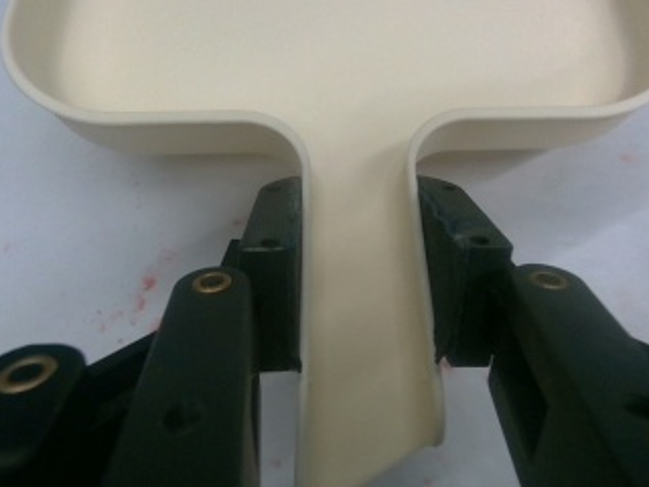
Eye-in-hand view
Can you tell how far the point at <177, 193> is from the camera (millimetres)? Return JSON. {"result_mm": 153}
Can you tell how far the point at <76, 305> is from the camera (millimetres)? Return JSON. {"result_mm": 143}
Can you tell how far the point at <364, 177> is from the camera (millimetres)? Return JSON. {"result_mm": 107}
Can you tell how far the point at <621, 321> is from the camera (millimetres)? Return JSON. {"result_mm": 129}
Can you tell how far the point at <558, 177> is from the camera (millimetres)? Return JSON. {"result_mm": 145}
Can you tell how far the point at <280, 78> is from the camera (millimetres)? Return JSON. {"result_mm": 116}
